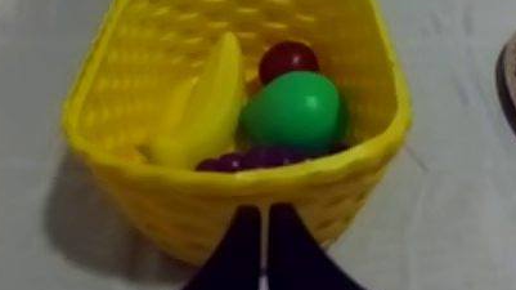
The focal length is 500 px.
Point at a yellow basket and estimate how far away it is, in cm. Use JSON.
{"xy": [234, 183], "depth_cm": 21.5}
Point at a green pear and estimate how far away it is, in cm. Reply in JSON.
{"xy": [292, 110], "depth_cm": 32.0}
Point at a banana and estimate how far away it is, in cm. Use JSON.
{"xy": [206, 103], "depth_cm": 34.3}
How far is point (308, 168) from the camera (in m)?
0.221
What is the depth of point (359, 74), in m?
0.336
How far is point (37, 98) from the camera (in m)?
0.439
